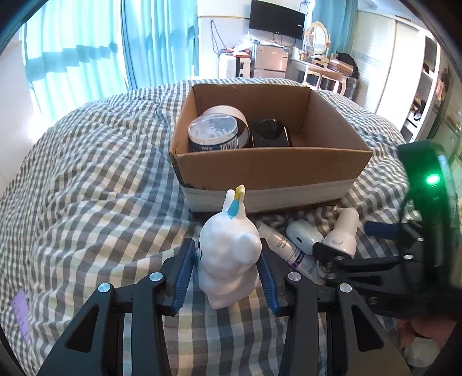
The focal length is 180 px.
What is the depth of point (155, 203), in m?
0.205
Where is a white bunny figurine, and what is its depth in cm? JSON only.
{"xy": [229, 249], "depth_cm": 8.8}
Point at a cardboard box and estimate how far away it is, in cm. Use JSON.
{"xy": [268, 171], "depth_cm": 15.6}
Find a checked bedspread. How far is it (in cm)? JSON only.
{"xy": [87, 188], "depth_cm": 16.1}
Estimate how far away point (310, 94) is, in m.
0.259
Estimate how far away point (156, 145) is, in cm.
29.5
